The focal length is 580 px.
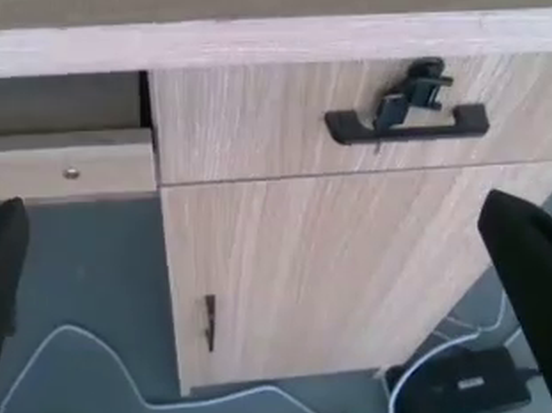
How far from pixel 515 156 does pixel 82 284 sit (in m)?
0.770

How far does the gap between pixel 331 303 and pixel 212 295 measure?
140mm

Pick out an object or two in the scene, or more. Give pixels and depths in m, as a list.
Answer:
- black handle [435, 132]: 0.392 m
- black power brick [458, 392]: 0.992 m

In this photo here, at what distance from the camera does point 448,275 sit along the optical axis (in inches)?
24.78

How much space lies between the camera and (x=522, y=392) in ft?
3.320

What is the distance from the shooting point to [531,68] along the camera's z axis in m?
0.384

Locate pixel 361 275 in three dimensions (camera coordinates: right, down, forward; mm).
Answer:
(84, 71, 596)

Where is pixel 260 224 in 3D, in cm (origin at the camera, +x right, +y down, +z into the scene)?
(-1.4, 1.5, 48.1)

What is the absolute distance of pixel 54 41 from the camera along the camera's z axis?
28.5cm

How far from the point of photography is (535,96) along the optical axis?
0.409 m

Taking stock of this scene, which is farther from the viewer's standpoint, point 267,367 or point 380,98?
point 267,367

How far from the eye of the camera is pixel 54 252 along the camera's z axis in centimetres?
102.4

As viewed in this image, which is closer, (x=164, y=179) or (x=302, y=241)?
(x=164, y=179)

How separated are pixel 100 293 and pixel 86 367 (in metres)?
0.138

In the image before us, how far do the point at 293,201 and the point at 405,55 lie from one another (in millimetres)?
158

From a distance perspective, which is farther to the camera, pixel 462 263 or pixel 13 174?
pixel 462 263

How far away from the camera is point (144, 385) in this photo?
3.001ft

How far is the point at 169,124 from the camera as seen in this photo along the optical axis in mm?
361
